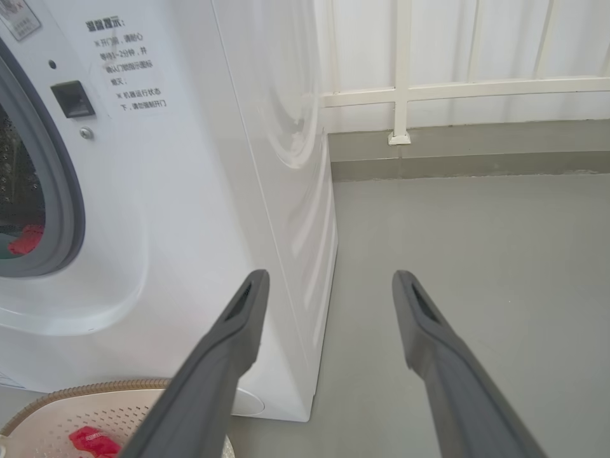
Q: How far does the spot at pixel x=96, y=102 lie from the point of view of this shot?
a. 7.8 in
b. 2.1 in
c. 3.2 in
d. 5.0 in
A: a. 7.8 in
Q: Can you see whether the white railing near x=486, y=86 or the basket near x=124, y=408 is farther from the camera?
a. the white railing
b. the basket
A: a. the white railing
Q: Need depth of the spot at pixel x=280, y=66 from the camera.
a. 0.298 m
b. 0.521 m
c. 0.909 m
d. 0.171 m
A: a. 0.298 m
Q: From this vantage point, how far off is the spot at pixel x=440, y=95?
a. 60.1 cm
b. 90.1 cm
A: b. 90.1 cm
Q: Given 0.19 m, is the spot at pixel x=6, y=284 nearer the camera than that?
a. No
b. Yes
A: a. No
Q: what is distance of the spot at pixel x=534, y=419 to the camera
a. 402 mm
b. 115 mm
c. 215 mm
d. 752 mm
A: a. 402 mm
